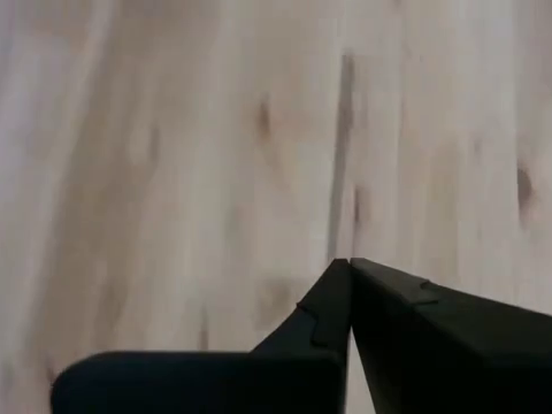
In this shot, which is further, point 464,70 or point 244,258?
point 464,70

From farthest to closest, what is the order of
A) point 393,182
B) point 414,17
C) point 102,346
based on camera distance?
point 414,17 → point 393,182 → point 102,346

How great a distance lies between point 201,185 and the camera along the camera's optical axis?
0.243 meters

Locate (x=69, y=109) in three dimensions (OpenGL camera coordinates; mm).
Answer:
(-133, 63, -254)

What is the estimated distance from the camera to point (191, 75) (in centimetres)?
26.0

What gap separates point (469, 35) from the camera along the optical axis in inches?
10.62

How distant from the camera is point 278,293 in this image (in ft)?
0.744

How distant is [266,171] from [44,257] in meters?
0.141

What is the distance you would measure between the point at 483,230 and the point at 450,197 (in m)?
0.031

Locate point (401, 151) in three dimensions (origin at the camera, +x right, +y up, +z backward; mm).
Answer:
(87, 38, -249)

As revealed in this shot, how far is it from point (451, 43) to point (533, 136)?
9.2 centimetres

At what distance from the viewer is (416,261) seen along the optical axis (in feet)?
0.760

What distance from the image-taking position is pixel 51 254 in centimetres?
23.3

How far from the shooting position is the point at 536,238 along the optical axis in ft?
0.774

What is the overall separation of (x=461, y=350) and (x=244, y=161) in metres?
0.211

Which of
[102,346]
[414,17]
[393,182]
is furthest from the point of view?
[414,17]

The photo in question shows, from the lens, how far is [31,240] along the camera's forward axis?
0.235 m

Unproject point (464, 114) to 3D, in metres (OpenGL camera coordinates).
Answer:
(0.135, 0.067, -0.256)

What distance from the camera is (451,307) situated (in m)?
0.059

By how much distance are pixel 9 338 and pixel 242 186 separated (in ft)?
0.511

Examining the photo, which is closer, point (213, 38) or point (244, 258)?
point (244, 258)

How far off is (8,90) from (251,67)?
0.157 m
